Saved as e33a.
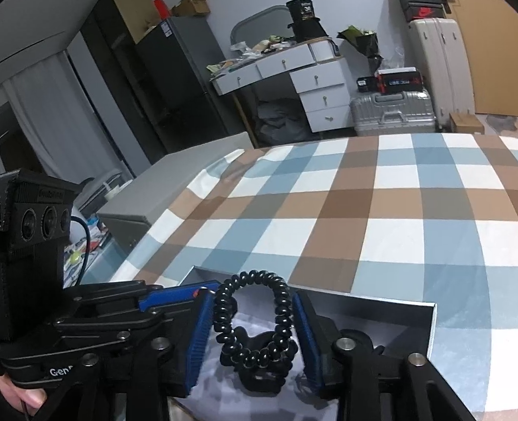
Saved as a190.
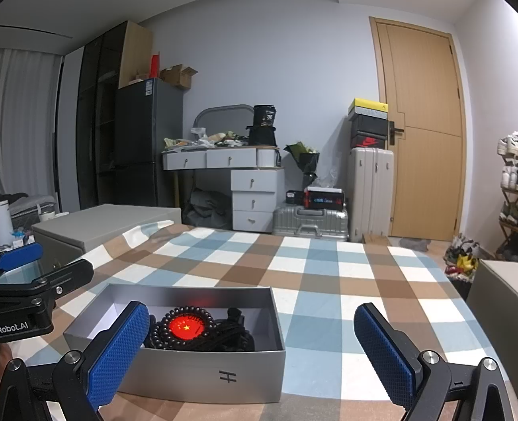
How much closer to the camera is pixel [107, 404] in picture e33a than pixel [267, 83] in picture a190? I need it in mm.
1991
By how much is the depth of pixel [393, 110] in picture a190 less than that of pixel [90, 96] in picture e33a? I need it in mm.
547
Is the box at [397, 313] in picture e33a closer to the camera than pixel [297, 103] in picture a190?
yes
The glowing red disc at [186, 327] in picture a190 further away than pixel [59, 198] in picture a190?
no
